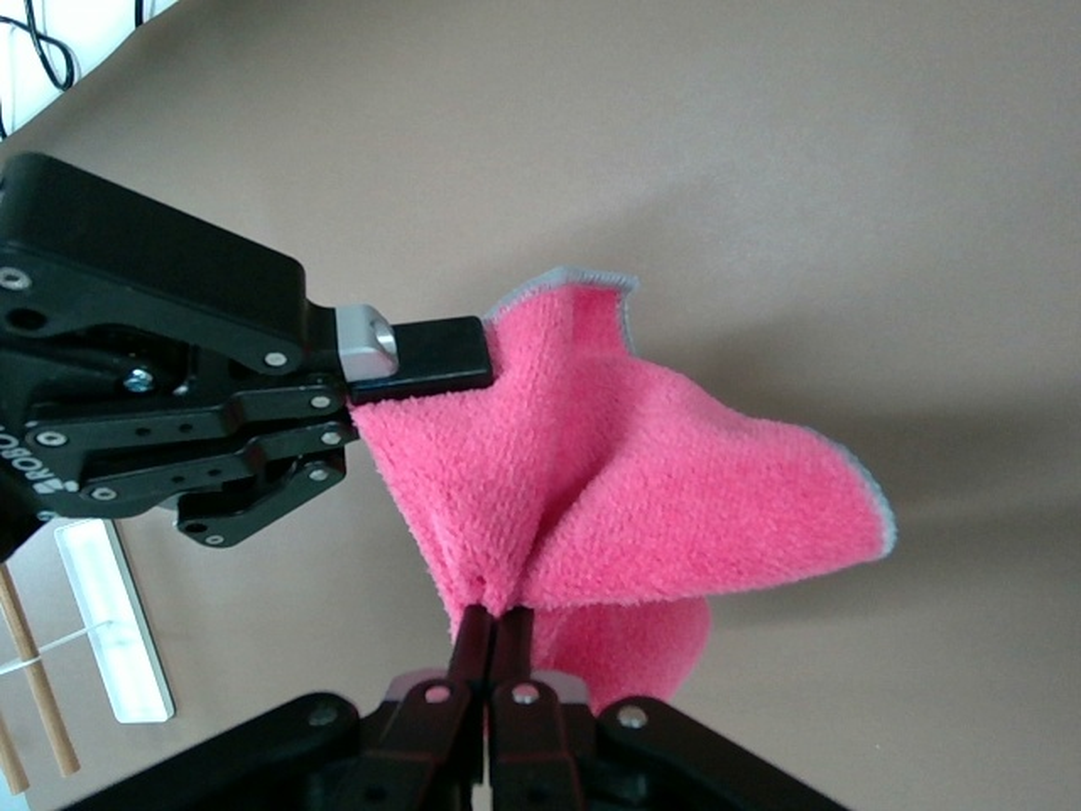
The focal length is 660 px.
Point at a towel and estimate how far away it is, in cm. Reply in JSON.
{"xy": [586, 490], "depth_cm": 16.4}
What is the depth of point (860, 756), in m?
0.393
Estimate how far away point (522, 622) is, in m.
0.149
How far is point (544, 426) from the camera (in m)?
0.168
